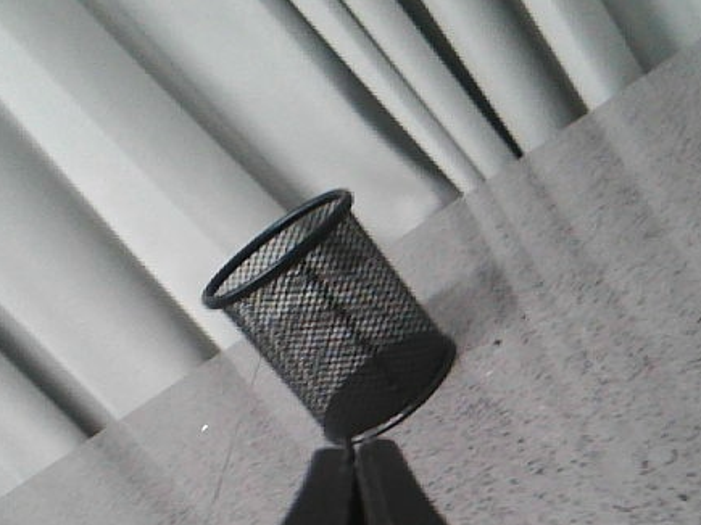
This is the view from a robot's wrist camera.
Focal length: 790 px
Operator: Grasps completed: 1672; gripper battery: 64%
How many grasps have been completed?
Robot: 1672 grasps have been completed.
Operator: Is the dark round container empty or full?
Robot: The container looks empty.
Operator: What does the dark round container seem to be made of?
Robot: It seems to be made of black metal mesh.
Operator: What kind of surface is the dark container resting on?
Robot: A grey speckled surface
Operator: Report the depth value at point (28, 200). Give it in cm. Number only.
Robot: 65.1
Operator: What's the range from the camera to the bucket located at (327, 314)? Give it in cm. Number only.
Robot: 35.3
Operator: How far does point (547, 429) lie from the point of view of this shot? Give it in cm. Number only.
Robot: 28.8
